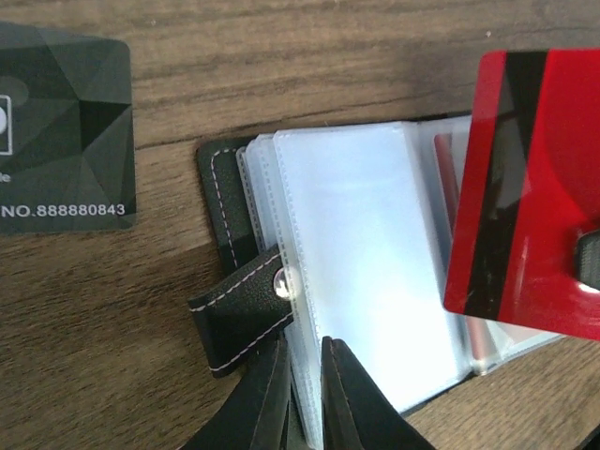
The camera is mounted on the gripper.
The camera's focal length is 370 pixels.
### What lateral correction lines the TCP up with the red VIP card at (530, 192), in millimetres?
right: 69

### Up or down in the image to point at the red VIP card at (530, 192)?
up

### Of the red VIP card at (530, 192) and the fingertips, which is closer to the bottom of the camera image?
the fingertips

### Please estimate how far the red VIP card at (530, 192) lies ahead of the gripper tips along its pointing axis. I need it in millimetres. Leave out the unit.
35

